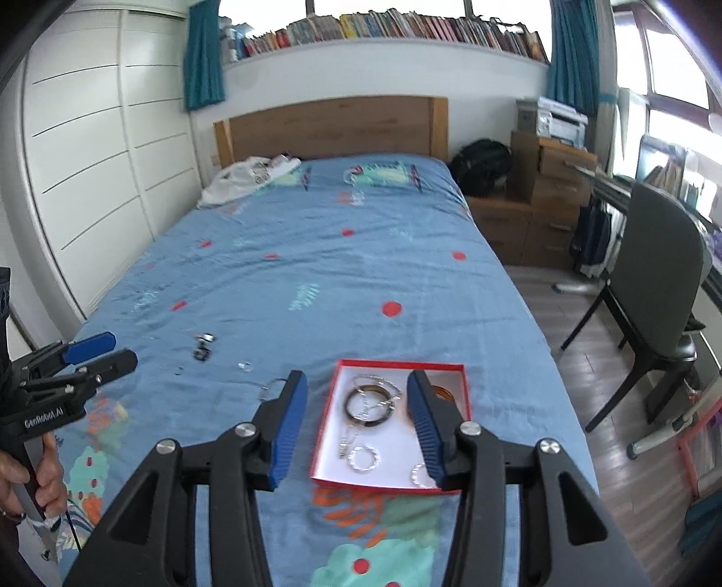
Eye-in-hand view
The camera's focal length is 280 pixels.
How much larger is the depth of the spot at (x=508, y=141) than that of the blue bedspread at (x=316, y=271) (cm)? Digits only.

69.5

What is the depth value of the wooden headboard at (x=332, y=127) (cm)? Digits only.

148.3

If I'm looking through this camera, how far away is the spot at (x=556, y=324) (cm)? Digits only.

116.3

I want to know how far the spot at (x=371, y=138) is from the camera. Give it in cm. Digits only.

150.6

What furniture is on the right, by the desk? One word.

Chair

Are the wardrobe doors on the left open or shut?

The wardrobe doors are shut.

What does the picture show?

Black gripper jaws with blue pads are in front of a bed with a blue patterned cover, where a red-rimmed box holds bracelets and other jewelry lies nearby.

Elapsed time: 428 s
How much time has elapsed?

428 seconds

